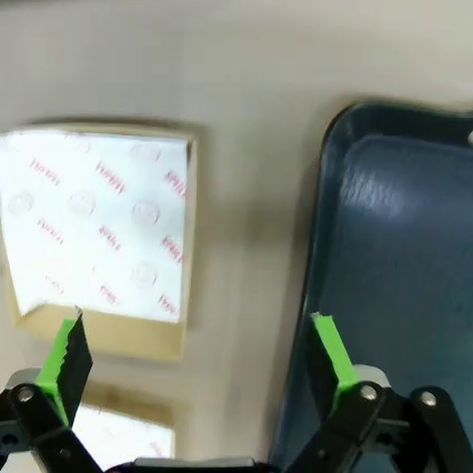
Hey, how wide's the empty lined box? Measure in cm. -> Around 13.2 cm across.
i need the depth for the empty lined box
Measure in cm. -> Maybe 27.5 cm.
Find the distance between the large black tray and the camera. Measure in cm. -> 24.0 cm, roughly.
